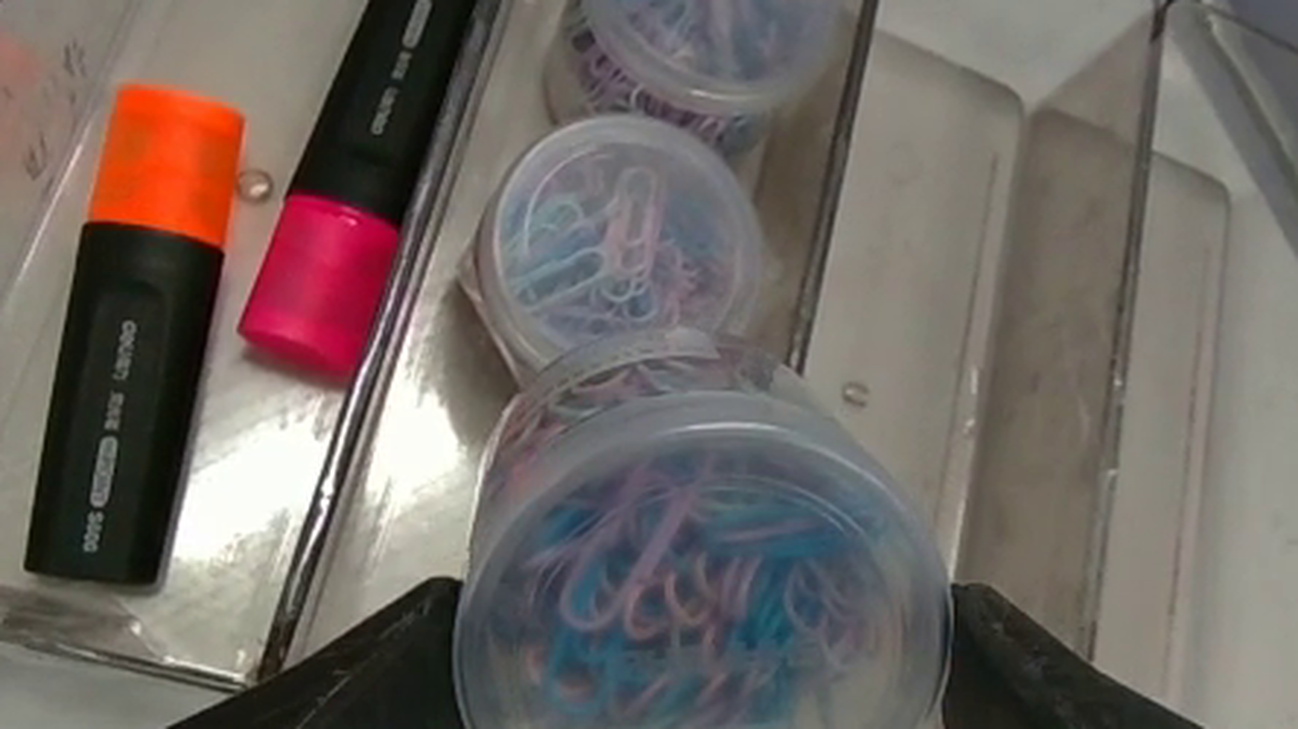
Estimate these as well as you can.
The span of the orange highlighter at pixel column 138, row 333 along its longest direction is 4 inches.
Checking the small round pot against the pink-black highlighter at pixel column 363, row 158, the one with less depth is the small round pot.
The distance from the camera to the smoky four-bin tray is 11 inches.
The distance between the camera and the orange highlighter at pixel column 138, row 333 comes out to 9 inches.
